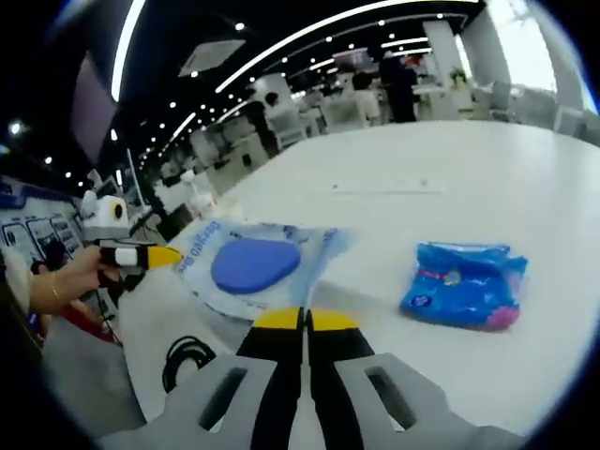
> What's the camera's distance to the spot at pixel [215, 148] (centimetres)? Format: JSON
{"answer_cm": 470.1}
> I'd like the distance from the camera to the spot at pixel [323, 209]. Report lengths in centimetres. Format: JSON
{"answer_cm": 38.2}
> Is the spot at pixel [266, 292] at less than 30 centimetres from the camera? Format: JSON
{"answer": true}
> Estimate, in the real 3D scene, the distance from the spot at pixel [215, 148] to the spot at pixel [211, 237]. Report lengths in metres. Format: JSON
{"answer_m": 5.380}
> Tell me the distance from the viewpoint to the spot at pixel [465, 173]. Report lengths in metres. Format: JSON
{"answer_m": 0.291}
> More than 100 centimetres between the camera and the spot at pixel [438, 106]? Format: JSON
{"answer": true}
